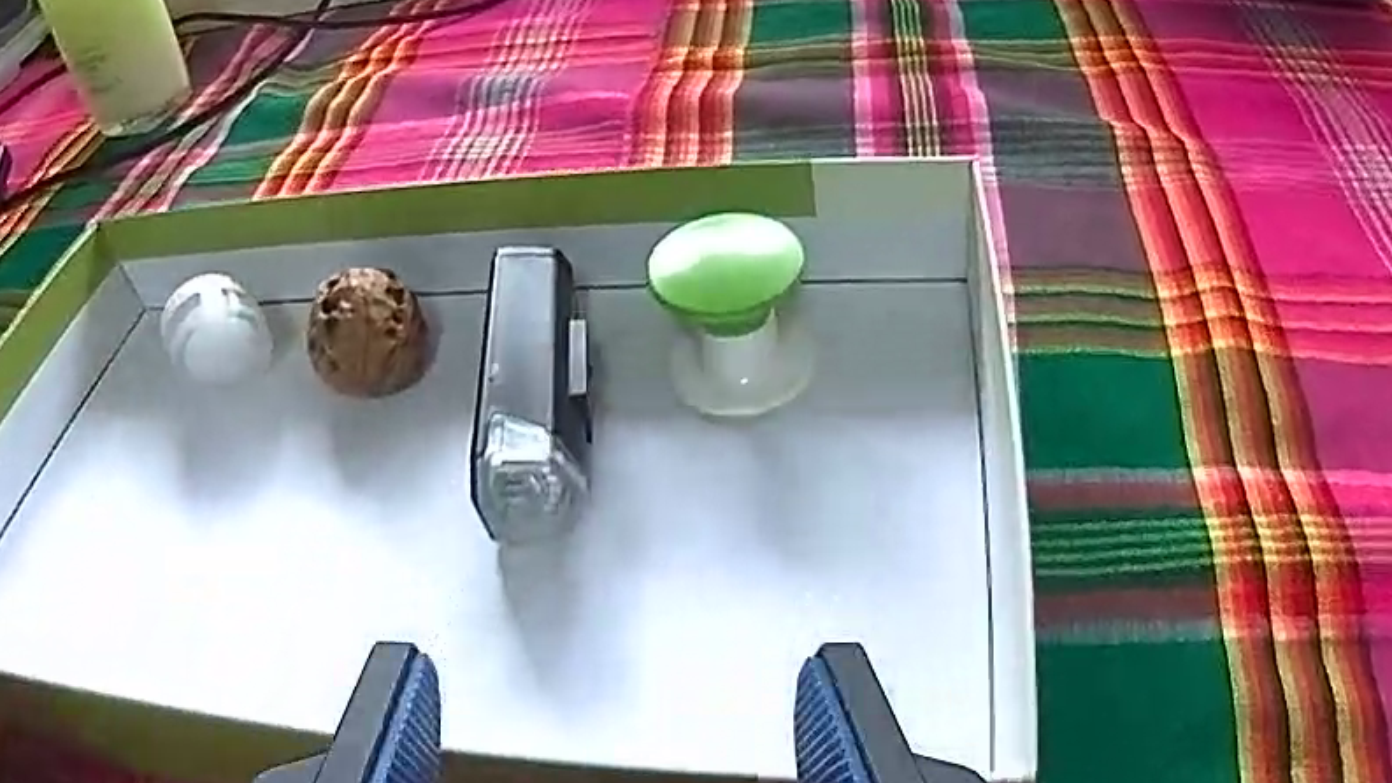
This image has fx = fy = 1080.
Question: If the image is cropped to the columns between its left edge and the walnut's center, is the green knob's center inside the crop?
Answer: no

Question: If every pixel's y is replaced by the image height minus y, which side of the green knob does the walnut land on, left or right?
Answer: left

